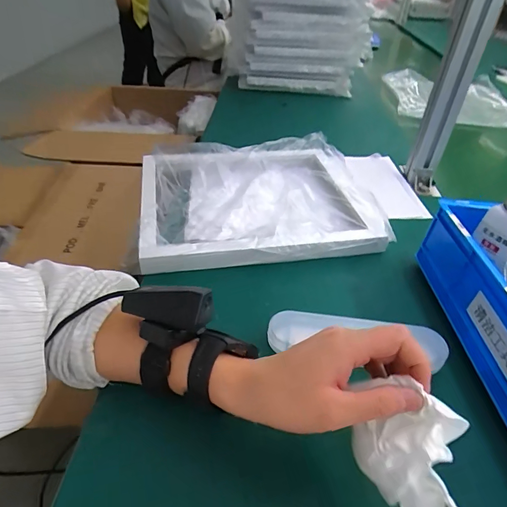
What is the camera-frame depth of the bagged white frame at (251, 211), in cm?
59.7
